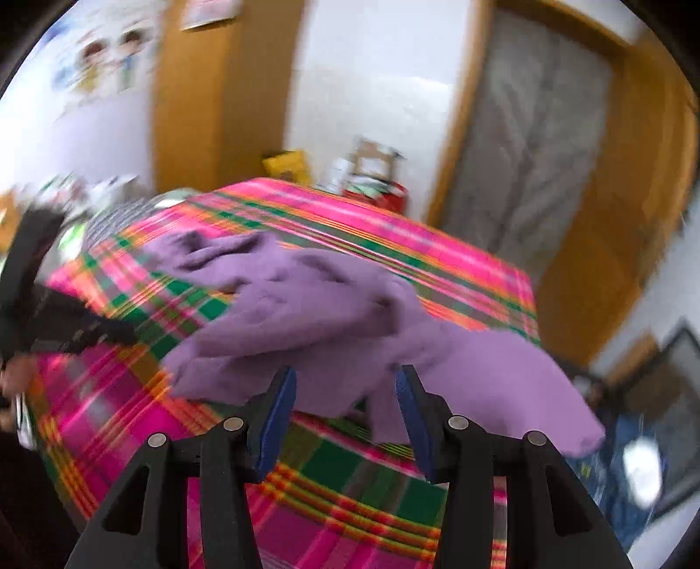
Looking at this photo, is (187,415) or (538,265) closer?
(187,415)

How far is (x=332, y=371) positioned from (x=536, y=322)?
1.187ft

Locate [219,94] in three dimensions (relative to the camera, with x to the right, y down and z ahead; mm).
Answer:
(-596, -954, 865)

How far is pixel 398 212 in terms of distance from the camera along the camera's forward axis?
130.8 cm

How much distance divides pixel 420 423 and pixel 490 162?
1632mm

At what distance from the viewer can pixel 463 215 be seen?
149.4 centimetres

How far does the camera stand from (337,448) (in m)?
0.193

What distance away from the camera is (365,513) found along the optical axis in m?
0.153

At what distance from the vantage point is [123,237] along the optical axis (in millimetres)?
378

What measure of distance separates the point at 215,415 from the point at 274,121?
1.609m

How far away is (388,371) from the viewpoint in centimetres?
21.6

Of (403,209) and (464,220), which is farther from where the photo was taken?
(464,220)

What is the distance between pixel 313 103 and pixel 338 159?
447 mm

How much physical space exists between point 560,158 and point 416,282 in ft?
4.836

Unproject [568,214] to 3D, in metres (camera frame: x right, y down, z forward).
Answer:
(1.294, -0.511, 1.142)

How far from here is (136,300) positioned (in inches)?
10.69

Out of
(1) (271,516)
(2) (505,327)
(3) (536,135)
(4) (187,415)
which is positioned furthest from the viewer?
(3) (536,135)

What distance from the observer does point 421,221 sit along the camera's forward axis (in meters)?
1.382

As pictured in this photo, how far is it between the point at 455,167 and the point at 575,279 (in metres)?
0.831

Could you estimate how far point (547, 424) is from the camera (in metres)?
0.195

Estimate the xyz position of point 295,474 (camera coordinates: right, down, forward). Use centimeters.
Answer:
(-4.0, 13.0, 17.1)

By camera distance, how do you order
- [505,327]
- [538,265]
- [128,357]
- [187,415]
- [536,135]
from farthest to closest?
[538,265]
[536,135]
[505,327]
[128,357]
[187,415]

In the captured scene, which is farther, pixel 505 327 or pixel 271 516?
pixel 505 327
